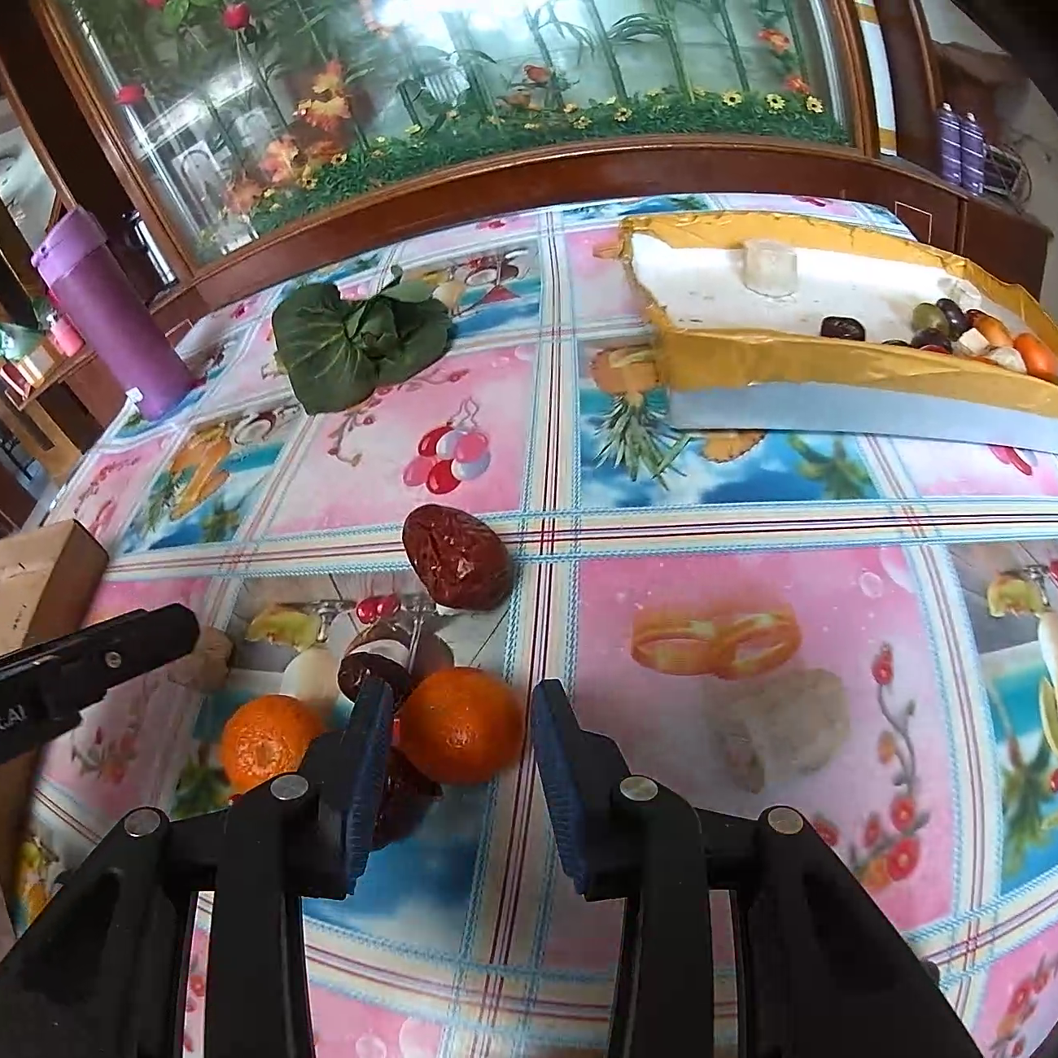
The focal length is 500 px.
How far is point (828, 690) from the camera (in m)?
0.112
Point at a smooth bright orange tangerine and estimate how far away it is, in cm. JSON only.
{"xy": [461, 724], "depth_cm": 12.0}
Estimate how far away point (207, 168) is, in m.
0.888
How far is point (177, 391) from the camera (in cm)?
39.0
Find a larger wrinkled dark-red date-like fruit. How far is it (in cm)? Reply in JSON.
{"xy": [456, 561], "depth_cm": 15.2}
